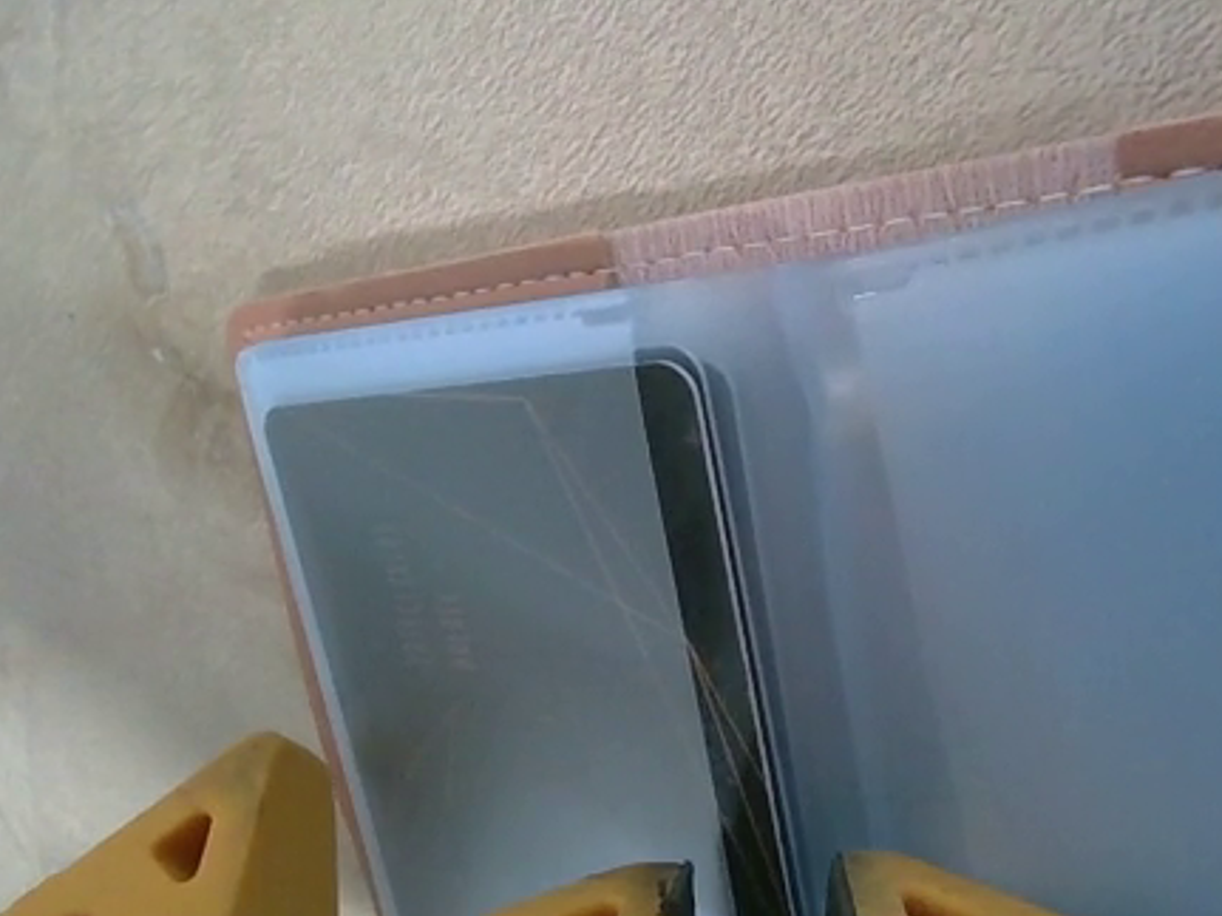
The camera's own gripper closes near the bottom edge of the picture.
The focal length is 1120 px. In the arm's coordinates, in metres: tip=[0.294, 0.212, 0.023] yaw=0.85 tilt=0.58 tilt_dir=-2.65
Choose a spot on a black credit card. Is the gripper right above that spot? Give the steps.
Black credit card: at (466, 653)
Going straight down, the gripper lands at: (787, 884)
Error right in the image ≈ -0.034 m
Error up in the image ≈ 0.015 m
Image right, in the arm's axes = (cos(yaw), sin(yaw)) = (cos(0.85), sin(0.85)) = (0.660, 0.751)
Image up, in the arm's axes = (-sin(yaw), cos(yaw)) = (-0.751, 0.660)
Move = error right · image right + error up · image up = -0.034 · (0.660, 0.751) + 0.015 · (-0.751, 0.660) = (-0.034, -0.016) m
New position = tip + move = (0.294, 0.212) + (-0.034, -0.016) = (0.260, 0.196) m
Length of the move = √((-0.034)² + (-0.016)²) = 0.038 m
Lined up (within 0.02 m)? 0.038 ≥ 0.02, so no
